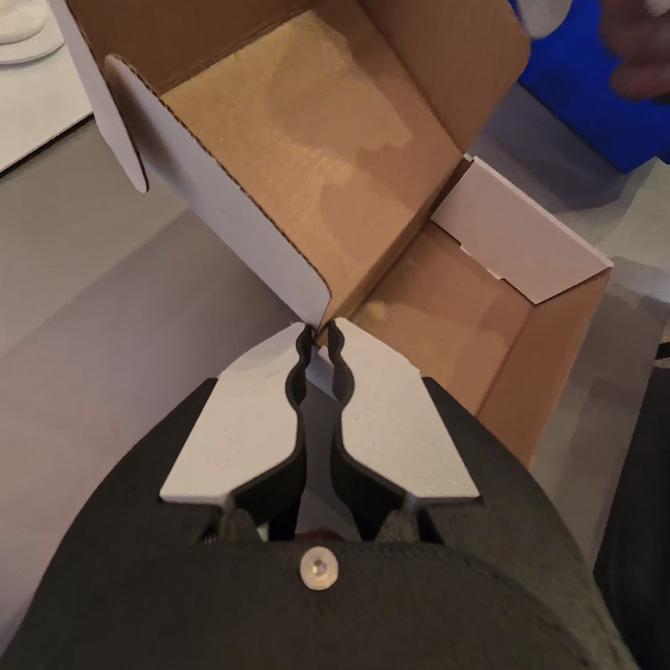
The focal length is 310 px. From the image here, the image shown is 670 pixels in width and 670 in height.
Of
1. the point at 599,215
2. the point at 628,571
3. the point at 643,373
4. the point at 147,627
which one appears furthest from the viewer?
the point at 599,215

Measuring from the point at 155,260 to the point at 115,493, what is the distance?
0.15m

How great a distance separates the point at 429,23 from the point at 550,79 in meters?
0.23

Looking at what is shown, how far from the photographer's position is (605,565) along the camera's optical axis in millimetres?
193

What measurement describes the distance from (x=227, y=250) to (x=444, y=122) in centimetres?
14.1

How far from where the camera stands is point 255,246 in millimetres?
106

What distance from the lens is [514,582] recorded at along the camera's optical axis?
0.05 m

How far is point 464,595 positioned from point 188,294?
0.18 meters

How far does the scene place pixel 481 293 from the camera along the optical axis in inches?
8.97

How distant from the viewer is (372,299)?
7.80 inches

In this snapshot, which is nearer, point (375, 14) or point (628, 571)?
point (375, 14)

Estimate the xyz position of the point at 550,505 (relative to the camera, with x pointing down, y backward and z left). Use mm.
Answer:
(33, -62, -42)

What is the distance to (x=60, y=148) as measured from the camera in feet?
0.60

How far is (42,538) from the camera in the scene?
0.13 metres

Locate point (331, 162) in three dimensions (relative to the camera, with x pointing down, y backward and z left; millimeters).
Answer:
(-78, -148, 2)

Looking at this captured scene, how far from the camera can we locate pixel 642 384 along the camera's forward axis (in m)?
0.25

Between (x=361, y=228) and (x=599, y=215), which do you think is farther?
(x=599, y=215)

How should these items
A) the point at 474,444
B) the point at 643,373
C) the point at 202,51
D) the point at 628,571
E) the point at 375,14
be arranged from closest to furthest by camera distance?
the point at 474,444
the point at 202,51
the point at 375,14
the point at 628,571
the point at 643,373

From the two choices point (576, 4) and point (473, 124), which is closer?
point (473, 124)

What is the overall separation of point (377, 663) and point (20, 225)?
0.773ft

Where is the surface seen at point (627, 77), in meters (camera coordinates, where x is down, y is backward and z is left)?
(-0.146, -0.194, -0.165)

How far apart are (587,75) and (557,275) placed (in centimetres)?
20.9

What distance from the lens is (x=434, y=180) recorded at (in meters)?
0.17
